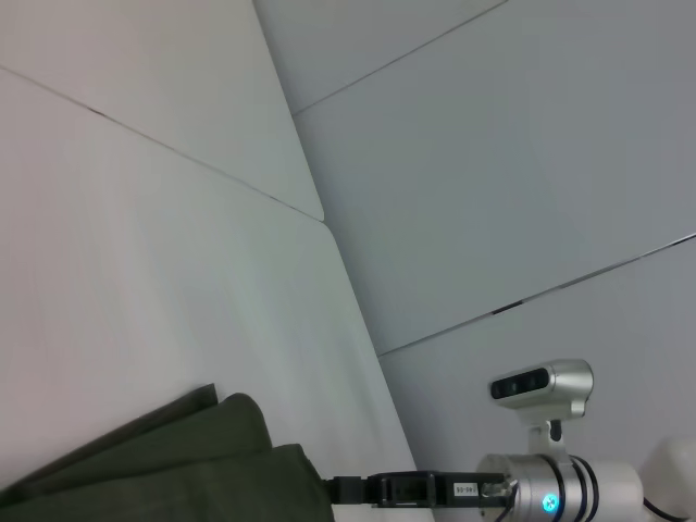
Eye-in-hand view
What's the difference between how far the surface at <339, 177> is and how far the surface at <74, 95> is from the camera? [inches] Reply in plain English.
It's 18.7 inches farther away.
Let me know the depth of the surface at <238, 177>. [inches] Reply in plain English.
27.2 inches.
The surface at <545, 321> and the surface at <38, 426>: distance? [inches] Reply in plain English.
Roughly 25.6 inches in a straight line.
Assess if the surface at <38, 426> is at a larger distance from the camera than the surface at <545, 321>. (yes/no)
no
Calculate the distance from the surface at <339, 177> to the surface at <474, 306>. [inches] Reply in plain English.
About 10.4 inches.
